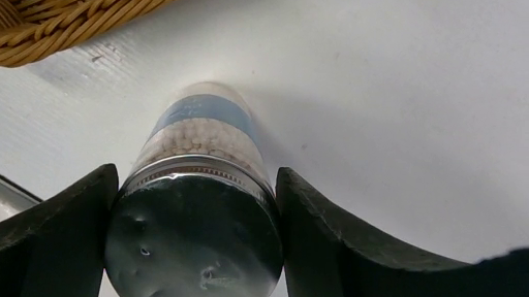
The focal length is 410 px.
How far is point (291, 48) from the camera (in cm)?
25.3
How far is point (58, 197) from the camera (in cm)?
11.0
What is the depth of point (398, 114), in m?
0.262
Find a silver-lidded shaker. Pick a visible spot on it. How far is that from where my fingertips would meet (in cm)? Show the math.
Where the fingertips would meet: pixel (196, 175), depth ≈ 14.9 cm
Silver-lidded shaker: pixel (194, 235), depth ≈ 11.3 cm
Ahead = object depth - fingertip depth = 11.3 - 14.9 = -3.6 cm
Right of the fingertips ≈ 0.1 cm
Down from the fingertips ≈ 1.2 cm
Straight-line distance = sqrt(ahead^2 + right^2 + down^2) = sqrt((-3.6)^2 + 0.1^2 + 1.2^2) = 3.8 cm
